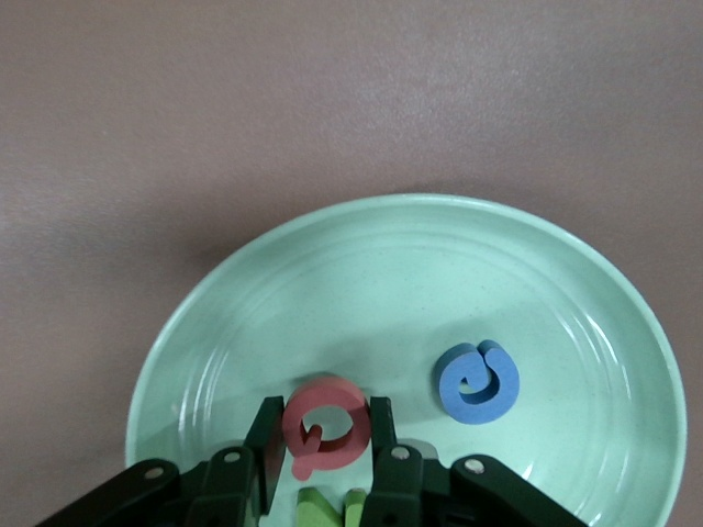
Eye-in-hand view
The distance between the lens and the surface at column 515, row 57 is 5.7 in.
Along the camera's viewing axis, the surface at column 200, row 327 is 5.7 in out.
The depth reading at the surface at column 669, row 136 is 6.0 in.
